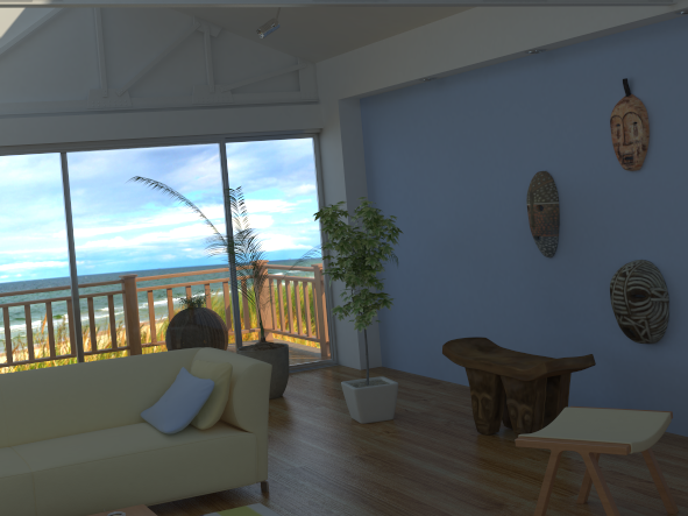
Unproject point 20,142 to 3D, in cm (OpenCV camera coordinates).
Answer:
(-239, -85, 746)

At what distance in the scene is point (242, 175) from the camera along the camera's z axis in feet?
27.6

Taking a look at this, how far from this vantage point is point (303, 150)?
341 inches

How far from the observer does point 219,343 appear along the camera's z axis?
829cm

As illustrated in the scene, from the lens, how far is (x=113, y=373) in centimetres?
546

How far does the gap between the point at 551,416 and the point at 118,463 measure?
238 centimetres

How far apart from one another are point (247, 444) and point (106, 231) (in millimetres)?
3314

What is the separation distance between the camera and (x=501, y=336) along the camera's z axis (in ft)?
23.2

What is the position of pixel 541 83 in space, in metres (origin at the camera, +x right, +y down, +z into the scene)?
(1.21, -1.08, 6.40)

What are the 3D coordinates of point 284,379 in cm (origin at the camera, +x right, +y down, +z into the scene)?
(-43, 88, 753)

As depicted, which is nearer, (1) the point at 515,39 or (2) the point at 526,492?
(2) the point at 526,492

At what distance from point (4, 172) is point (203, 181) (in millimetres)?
1565

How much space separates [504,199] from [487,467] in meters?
2.12

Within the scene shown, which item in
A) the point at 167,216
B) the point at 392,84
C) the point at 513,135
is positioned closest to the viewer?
the point at 513,135

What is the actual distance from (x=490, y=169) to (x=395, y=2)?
2696mm

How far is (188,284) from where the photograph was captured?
8.16 meters

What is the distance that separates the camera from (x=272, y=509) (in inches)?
192

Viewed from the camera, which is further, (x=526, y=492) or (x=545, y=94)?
(x=545, y=94)

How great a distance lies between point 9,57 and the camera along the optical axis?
7.50 metres

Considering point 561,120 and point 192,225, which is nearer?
point 561,120

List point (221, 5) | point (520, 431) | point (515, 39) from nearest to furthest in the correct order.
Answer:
point (221, 5), point (520, 431), point (515, 39)

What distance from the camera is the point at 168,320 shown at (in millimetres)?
8094

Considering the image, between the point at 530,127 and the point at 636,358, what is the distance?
1.57m
